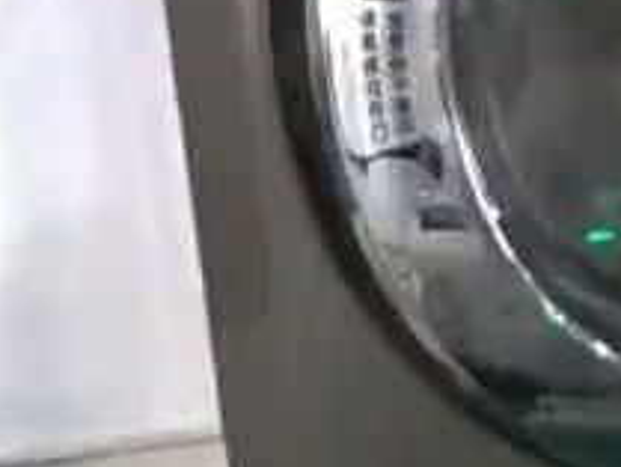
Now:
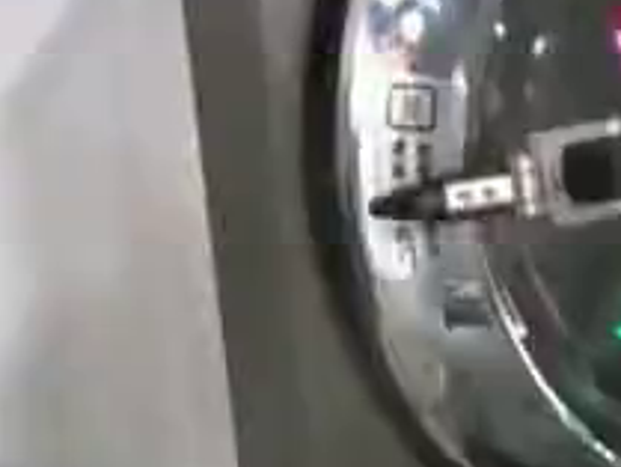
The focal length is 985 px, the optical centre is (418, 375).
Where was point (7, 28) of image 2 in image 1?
out of view
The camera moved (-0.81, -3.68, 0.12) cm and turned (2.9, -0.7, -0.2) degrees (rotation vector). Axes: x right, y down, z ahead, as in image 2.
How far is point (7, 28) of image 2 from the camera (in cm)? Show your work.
Same point in image 1: out of view, so can't triangulate
Estimated depth ≈ 124.7 cm
